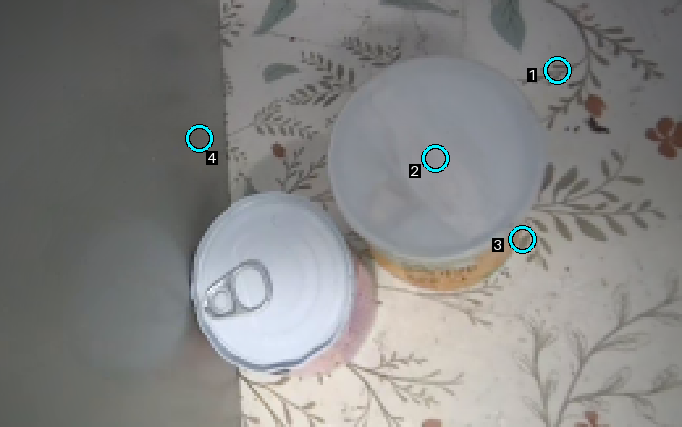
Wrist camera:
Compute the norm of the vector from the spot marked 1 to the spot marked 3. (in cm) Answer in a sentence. Measured in 3D, the distance from the spot marked 1 to the spot marked 3 is 8.2 cm.
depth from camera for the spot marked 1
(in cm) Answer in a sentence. The range from the camera to the spot marked 1 is 31.4 cm.
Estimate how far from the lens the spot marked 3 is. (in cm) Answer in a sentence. The spot marked 3 is at a depth of 29.7 cm.
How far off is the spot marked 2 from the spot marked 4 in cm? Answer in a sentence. distance from the spot marked 4 to the spot marked 2 is roughly 13.2 cm
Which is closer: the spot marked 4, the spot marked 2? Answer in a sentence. Comparing the spot marked 4 and the spot marked 2, the smaller distance from the camera belongs to the spot marked 2.
